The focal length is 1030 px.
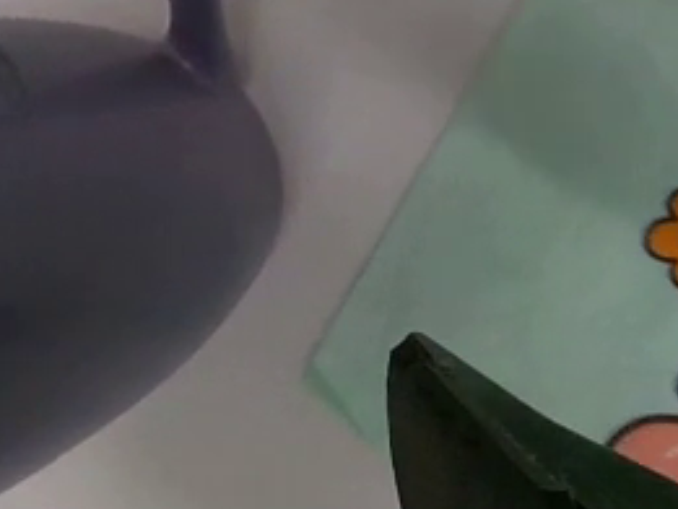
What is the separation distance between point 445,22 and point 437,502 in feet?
0.318

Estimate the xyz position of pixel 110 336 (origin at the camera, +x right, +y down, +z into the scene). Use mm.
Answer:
(-35, 12, 154)

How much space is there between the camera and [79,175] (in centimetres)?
14.6

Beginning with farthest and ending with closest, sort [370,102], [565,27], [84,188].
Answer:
[370,102]
[565,27]
[84,188]

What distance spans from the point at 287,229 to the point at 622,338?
0.069 metres

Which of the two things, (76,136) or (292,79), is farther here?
(292,79)

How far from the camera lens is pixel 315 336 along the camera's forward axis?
0.220 metres

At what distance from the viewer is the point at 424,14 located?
0.190m

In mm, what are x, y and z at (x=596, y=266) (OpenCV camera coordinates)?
(44, 2, 187)

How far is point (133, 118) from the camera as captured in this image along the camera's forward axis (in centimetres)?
16.2

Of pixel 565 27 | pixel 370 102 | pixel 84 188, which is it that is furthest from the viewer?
pixel 370 102

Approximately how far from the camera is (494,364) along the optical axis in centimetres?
20.1

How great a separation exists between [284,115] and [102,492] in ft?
0.388

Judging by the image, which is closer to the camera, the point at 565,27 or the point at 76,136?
the point at 76,136

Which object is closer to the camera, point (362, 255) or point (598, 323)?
point (598, 323)

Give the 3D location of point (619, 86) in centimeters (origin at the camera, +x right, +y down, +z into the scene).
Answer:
(4.6, -2.8, 17.7)

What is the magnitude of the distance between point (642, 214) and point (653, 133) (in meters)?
0.014

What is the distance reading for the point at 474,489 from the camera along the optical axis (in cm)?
10.7

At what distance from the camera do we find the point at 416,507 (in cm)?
13.4

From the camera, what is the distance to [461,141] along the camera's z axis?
0.193 m

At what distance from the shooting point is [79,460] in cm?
26.8

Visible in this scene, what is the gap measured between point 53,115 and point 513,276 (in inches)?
3.58
